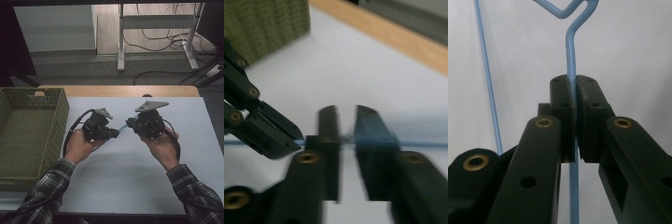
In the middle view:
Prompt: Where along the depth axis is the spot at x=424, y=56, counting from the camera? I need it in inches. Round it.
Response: 16 inches from the camera.

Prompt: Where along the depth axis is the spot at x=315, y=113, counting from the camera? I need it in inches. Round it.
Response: 12 inches from the camera.

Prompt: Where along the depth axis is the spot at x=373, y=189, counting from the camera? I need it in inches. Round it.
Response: 3 inches from the camera.

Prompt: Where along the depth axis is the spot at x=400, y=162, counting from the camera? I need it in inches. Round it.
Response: 3 inches from the camera.

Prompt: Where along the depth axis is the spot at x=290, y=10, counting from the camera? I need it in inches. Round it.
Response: 14 inches from the camera.

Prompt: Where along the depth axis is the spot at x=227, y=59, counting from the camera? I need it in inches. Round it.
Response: 5 inches from the camera.

